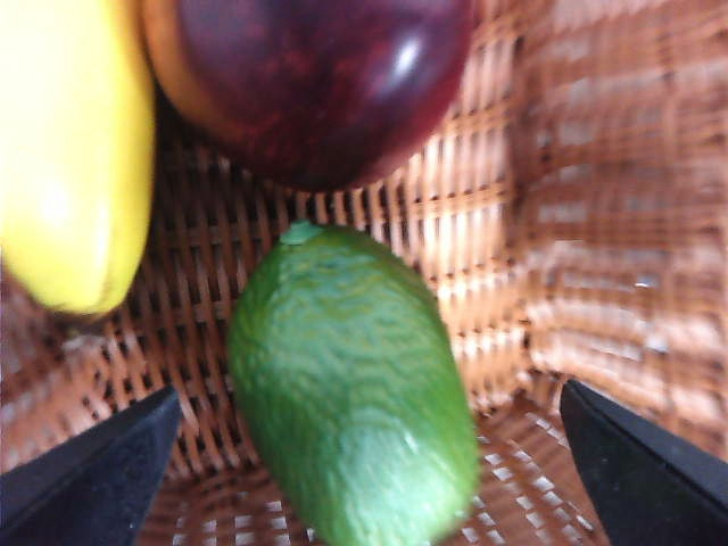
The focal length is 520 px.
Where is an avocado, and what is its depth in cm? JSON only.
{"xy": [354, 393], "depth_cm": 10.3}
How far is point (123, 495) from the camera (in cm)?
9.9
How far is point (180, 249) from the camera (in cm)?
14.6
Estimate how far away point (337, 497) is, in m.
0.103
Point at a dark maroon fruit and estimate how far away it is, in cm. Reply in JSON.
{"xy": [313, 80], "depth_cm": 9.1}
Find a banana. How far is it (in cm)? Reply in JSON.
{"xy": [74, 149], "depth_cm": 10.3}
